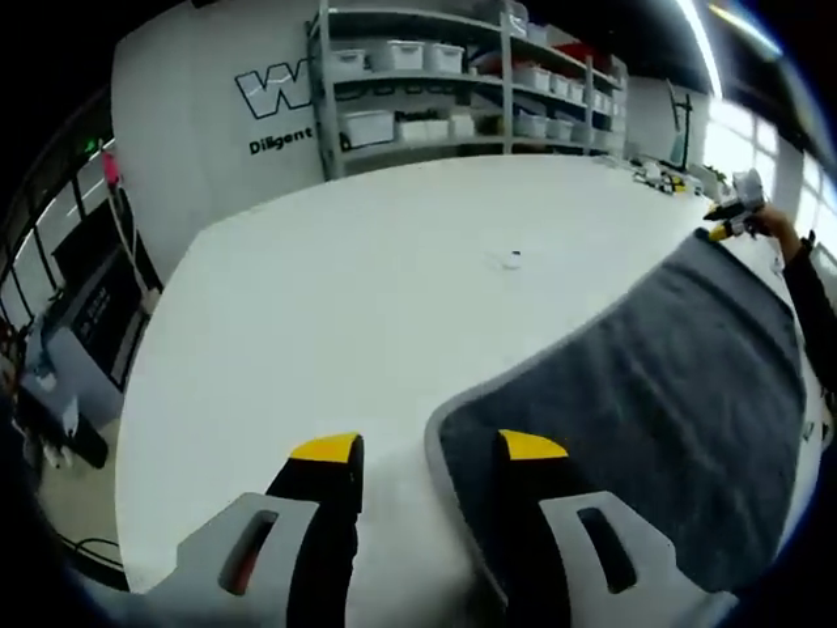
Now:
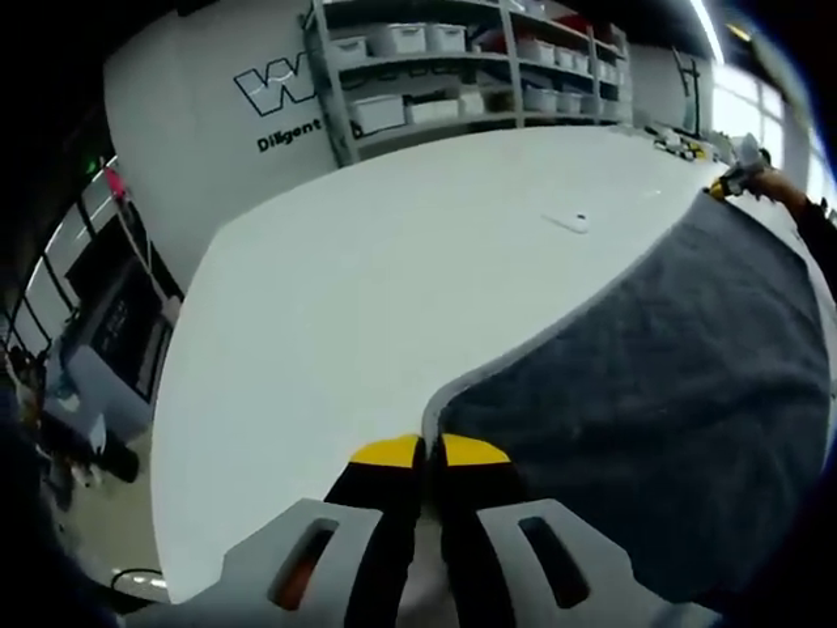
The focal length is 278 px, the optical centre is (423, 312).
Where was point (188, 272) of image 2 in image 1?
[169, 268]
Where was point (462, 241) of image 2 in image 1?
[394, 268]
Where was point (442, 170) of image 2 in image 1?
[404, 196]
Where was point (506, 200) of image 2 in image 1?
[450, 230]
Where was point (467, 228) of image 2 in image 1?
[403, 256]
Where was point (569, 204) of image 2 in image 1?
[510, 236]
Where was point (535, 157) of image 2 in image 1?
[498, 186]
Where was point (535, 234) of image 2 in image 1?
[463, 265]
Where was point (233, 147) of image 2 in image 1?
[226, 146]
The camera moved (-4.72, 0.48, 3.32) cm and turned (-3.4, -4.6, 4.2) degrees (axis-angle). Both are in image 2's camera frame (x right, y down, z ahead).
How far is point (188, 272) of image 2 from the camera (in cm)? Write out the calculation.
Same point in image 1: (169, 268)
Lens distortion: too large to triangulate
Depth ≈ 167.9 cm
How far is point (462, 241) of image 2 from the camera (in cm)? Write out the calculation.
Same point in image 1: (394, 268)
Lens distortion: small
Without the rotation = (394, 268) rotated by (3.4, 4.6, -4.2) degrees = (412, 253)
Disparity in x = 412 - 462 = -50 px
Pixels from centre = 412 - 423 = -11 px
Depth = (focal length * move right - pixels from centre * move ahead) / disparity = (278 * (-4.72) - (-11) * 3.32) / (-50) = (-1312.16 - (-36.52)) / (-50) = -1275.64 / (-50) = 25.5 cm
